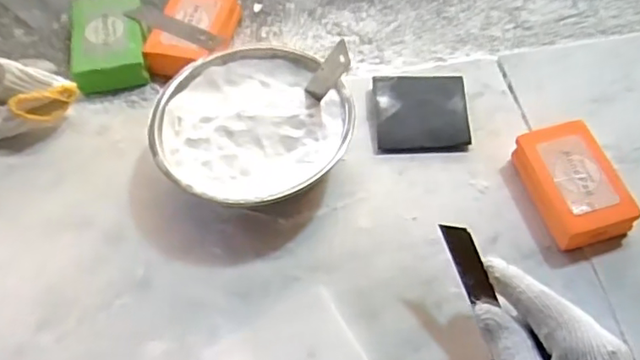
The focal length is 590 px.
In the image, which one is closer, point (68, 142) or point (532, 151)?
point (532, 151)

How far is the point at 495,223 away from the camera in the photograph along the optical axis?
1.436ft

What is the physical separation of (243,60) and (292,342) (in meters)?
0.23

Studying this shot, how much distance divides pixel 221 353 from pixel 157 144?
0.513 ft

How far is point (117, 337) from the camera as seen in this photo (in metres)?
0.42

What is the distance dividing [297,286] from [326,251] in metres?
0.03

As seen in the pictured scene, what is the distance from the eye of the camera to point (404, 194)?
1.512ft

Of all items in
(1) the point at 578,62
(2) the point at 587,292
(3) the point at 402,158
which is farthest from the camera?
(1) the point at 578,62

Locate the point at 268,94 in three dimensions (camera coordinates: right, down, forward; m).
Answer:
(-0.040, -0.069, 0.474)

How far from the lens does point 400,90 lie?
19.58 inches

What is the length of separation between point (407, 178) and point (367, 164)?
0.113ft

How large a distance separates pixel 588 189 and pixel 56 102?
424mm

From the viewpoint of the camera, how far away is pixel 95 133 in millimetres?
514

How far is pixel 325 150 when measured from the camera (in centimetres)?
44.0

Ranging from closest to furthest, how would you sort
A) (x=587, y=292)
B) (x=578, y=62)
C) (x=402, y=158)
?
(x=587, y=292), (x=402, y=158), (x=578, y=62)

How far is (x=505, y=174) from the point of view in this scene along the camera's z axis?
1.528ft

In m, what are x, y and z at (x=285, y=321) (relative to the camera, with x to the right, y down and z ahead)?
(-0.022, 0.096, 0.408)

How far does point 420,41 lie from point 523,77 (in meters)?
0.11

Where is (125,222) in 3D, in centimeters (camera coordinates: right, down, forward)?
(-14.4, 3.2, 46.4)

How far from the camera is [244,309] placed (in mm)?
418

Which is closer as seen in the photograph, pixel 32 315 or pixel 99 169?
pixel 32 315

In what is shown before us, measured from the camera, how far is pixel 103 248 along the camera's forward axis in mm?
455

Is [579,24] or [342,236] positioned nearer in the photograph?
[342,236]
